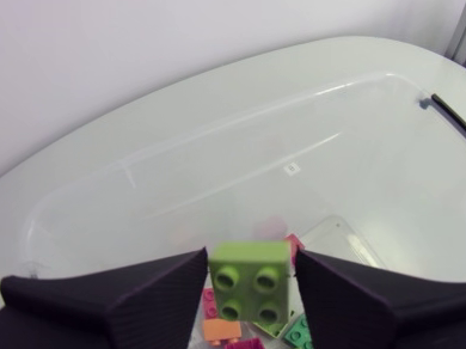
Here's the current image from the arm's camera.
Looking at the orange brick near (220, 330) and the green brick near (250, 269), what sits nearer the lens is the green brick.
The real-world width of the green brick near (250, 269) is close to 1 inch.
